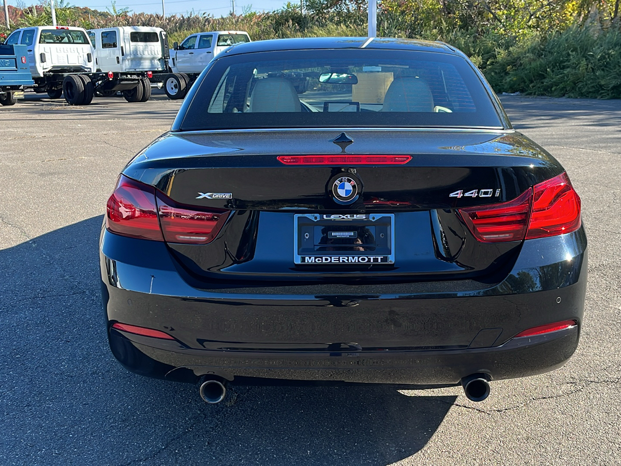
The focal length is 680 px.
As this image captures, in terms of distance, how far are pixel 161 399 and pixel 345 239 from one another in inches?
52.5

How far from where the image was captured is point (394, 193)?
90.7 inches

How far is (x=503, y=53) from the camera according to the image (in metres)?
22.5

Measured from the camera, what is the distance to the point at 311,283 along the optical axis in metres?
2.34

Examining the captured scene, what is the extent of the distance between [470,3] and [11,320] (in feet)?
86.9

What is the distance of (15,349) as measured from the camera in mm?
3679

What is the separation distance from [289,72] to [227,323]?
163 cm

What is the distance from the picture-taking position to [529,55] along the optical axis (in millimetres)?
21206

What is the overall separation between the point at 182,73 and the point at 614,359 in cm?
2146

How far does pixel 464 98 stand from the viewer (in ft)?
10.9

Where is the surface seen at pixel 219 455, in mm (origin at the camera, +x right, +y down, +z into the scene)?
(-350, 860, 2663)

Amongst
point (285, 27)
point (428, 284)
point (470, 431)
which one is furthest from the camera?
point (285, 27)

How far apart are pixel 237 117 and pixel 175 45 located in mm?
22246

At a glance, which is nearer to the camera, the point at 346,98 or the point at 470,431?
the point at 470,431

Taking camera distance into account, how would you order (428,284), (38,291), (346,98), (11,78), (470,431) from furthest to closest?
(11,78) > (38,291) > (346,98) > (470,431) > (428,284)

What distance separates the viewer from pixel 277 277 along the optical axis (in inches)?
92.7

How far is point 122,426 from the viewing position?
290cm

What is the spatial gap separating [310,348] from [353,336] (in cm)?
15

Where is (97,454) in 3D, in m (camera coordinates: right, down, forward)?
(-0.83, 0.86, 2.70)

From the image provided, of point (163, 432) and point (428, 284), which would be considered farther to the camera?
point (163, 432)

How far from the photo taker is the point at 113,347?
2604 mm

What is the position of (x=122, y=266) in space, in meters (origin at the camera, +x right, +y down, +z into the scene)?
(-0.67, 0.12, 2.50)

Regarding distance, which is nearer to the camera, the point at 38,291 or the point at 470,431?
the point at 470,431
